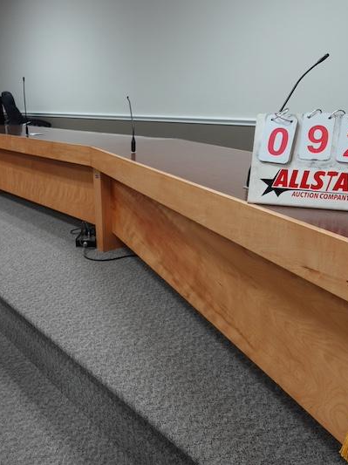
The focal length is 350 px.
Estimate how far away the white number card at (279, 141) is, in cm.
73.5
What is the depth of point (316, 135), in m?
0.704
